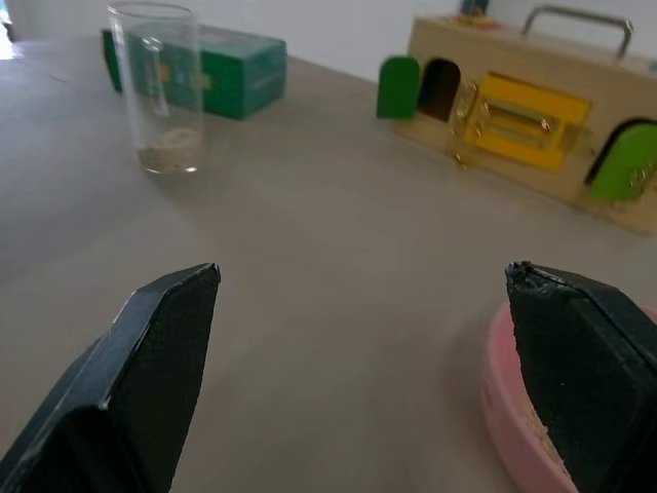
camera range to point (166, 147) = 359 millimeters
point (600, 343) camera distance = 64 millimeters
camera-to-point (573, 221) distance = 398 millimeters
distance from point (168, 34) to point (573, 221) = 400 millimeters
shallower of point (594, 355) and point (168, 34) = point (594, 355)
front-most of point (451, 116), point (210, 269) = point (210, 269)
